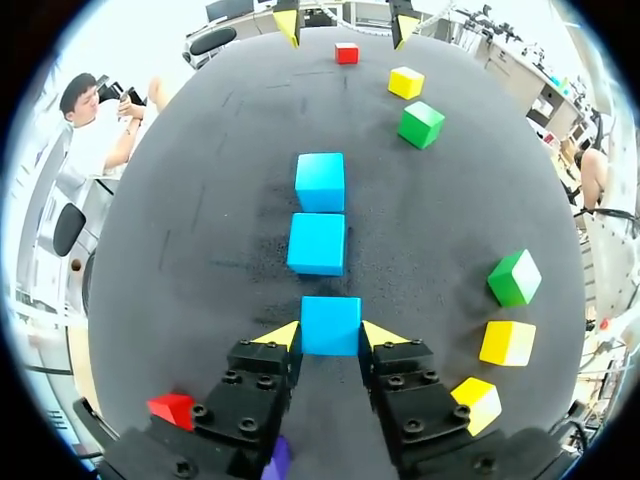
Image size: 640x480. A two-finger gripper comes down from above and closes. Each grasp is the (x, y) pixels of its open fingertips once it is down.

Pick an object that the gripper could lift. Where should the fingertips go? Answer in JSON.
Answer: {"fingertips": [[389, 136], [442, 126]]}

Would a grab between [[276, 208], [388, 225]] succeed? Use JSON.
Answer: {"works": false, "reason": "slips"}

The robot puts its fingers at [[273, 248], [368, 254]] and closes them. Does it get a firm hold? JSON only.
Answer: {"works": true}

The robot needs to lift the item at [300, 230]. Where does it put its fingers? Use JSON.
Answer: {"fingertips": [[280, 249], [360, 252]]}

